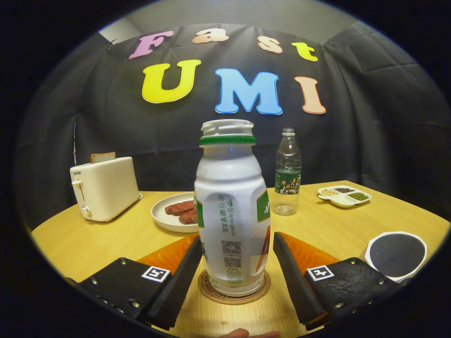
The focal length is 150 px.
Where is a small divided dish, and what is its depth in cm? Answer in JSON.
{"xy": [336, 193], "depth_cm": 44.8}
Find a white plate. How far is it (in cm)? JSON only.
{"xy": [183, 228], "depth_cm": 23.9}
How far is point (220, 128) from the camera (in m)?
0.093
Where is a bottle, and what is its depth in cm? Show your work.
Pixel: (287, 176)
Edges: (275, 171), (300, 172)
Apparent size = √((300 - 275)² + (172 - 171)²) = 25 px
Physical size ≈ 5.6 cm
Depth = focal length · physical size / apparent size = 150 · 5.6 / 25 = 33.6 cm
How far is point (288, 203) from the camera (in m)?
0.345
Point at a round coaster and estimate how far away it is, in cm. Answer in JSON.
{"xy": [204, 283], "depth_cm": 13.1}
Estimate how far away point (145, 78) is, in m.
0.520
